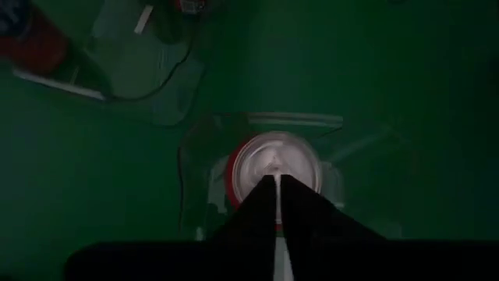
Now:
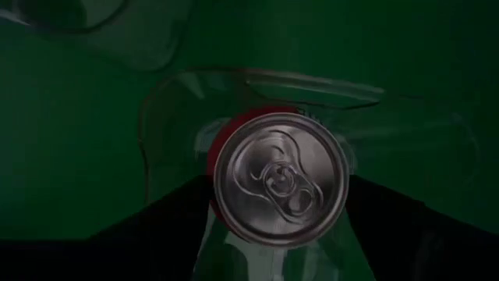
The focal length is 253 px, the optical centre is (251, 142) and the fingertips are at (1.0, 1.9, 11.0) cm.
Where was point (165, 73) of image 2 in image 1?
[183, 126]
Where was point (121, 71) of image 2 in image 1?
[151, 128]
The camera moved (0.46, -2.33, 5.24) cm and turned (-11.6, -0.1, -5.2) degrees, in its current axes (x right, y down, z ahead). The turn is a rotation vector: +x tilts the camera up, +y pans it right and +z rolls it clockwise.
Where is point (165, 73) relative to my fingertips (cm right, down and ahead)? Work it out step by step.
Same point in image 1: (183, 126)
Lens distortion: small
Corrected for the turn = (183, 126) rotated by (11.6, 0.1, 5.2) degrees = (185, 67)
Parallax in x = 185 - 165 = 20 px
Pixels from centre = 185 - 251 = -66 px
Depth = (focal length × move right - pixels from centre × move ahead) / parallax = (253 × 0.46 - (-66) × 5.24) / 20 = (116.38 - (-345.84)) / 20 = 462.22 / 20 = 23.1 cm
Right of the camera = (x - centre x) × depth / focal length = (165 - 251) × 23.1 / 253 = -7.9 cm
Down from the camera = (y - centre y) × depth / focal length = (73 - 142) × 23.1 / 253 = -6.3 cm
Offset = (right, down, depth) - fingertips = (-7.9, -6.3, 23.1) - (1.0, 1.9, 11.0) = (-8.9, -8.2, 12.1) cm
Between the fingers? no
